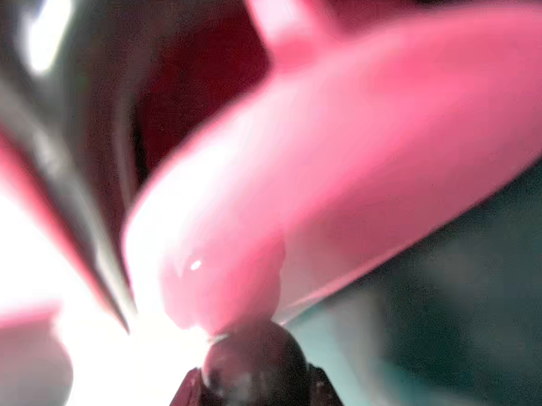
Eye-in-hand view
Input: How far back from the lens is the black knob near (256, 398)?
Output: 2.9 inches
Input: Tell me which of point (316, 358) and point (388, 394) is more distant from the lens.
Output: point (316, 358)
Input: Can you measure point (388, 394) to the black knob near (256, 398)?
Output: 1.7 inches
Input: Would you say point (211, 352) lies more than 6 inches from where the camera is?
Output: no
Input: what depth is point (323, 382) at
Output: 3.1 inches
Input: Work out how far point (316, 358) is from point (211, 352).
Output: 2.1 inches
